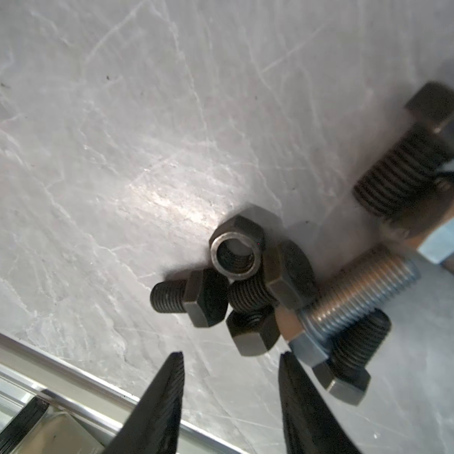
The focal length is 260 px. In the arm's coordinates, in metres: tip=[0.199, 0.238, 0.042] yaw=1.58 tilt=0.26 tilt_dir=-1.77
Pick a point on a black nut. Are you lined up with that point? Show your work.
Black nut: pixel (236, 255)
Going straight down, the gripper lands at: (236, 338)
Offset right in the picture: about -0.004 m
Offset up in the picture: about 0.028 m
Picture right, in the arm's axes = (cos(yaw), sin(yaw)) = (cos(1.58), sin(1.58)) = (-0.009, 1.000)
Picture up, in the arm's axes = (-sin(yaw), cos(yaw)) = (-1.000, -0.009)
Move = offset right * picture right + offset up * picture up = -0.004 * (-0.009, 1.000) + 0.028 * (-1.000, -0.009) = (-0.028, -0.004) m
New position = tip + move = (0.199, 0.238) + (-0.028, -0.004) = (0.171, 0.234) m
Distance to move = sqrt((-0.028)^2 + (-0.004)^2) = 0.028 m
Lined up (within 0.02 m)? 0.028 >= 0.02, so no
